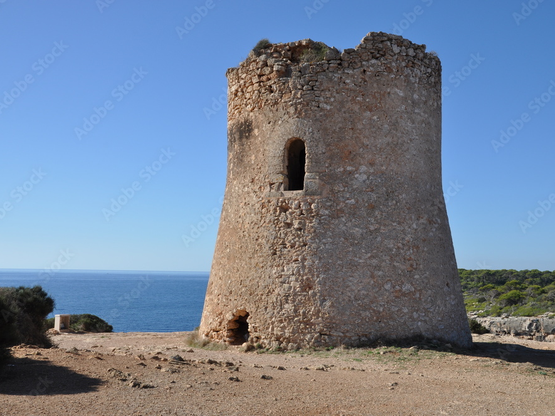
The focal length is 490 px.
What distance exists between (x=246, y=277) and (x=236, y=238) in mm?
927

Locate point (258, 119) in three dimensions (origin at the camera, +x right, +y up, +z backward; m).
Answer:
(-0.41, 1.92, -10.69)

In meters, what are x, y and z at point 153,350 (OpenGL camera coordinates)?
(-2.48, -2.86, -9.92)

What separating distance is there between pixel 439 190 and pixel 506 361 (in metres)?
3.99

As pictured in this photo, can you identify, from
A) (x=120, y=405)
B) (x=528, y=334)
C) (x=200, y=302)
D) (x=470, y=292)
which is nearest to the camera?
(x=120, y=405)

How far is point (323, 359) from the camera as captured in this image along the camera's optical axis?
8.49m

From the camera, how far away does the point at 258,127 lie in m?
10.7

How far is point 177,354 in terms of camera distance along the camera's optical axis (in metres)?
9.24

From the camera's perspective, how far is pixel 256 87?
1076 cm

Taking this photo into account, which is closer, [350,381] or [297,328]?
[350,381]

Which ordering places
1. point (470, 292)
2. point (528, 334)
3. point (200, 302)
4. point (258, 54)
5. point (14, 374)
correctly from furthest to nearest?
point (200, 302)
point (470, 292)
point (528, 334)
point (258, 54)
point (14, 374)

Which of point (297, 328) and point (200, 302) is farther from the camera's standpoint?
point (200, 302)

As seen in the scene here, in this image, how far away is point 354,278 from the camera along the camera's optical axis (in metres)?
9.43

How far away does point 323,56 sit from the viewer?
34.0ft

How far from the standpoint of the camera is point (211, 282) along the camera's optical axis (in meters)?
11.2

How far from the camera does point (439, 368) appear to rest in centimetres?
780

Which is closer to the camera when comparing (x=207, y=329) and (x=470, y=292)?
(x=207, y=329)

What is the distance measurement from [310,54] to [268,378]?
22.2 feet

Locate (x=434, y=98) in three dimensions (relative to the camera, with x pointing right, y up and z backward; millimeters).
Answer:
(3510, 2465, -11081)

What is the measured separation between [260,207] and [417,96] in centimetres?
412

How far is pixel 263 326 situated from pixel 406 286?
287 centimetres

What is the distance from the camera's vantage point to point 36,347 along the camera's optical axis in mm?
8643

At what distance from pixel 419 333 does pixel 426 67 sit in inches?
223
